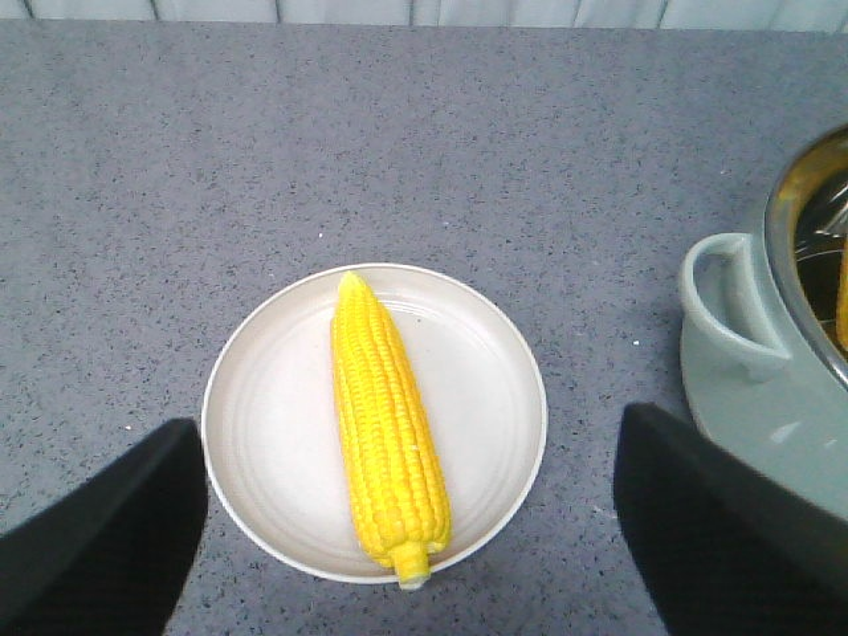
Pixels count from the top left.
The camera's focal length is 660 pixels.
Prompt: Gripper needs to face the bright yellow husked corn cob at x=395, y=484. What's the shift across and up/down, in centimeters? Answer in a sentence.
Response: The offset is 0.4 centimeters to the left and 13.6 centimeters down.

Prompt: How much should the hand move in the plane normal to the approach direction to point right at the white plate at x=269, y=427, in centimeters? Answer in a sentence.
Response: The in-plane displacement from the gripper axis to the white plate at x=269, y=427 amounts to 7.9 centimeters to the left and 14.8 centimeters down.

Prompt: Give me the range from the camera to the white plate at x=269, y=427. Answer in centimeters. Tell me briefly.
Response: 39.2 centimeters or so.

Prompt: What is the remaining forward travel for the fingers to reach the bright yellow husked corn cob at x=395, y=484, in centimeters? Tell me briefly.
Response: About 16.7 centimeters, forward only.

